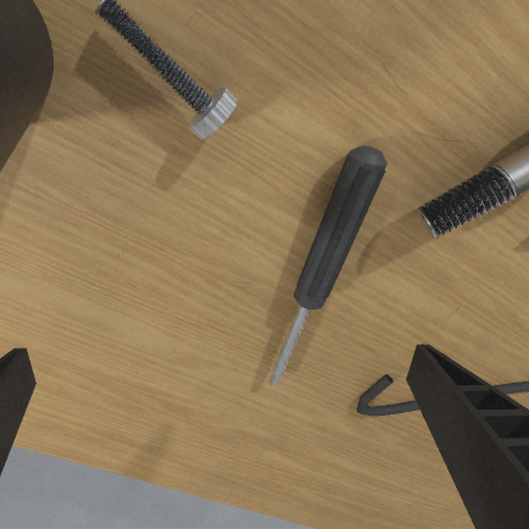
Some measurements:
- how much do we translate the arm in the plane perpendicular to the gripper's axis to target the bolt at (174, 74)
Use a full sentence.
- Getting the TCP in line with the bolt at (174, 74) takes 1.5 cm to the left and 7.0 cm up.
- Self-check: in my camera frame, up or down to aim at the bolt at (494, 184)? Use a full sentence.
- Seen from the hand camera, aiming at the bolt at (494, 184) calls for a shift up.
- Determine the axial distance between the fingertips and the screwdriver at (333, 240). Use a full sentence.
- For the fingertips to be even with the screwdriver at (333, 240), the arm must advance 6.5 cm.
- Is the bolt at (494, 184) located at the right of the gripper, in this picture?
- yes
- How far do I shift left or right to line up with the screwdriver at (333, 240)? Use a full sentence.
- The side-to-side move that centers the gripper on the screwdriver at (333, 240) is 4.8 cm to the right.
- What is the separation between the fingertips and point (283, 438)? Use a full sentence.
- From the fingertips, the distance to point (283, 438) comes to 19.2 cm.
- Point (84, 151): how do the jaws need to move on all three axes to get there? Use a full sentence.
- Using the gripper's own axes, the move from the fingertips to point (84, 151) is 5.3 cm to the left, 4.0 cm up and 7.7 cm forward.
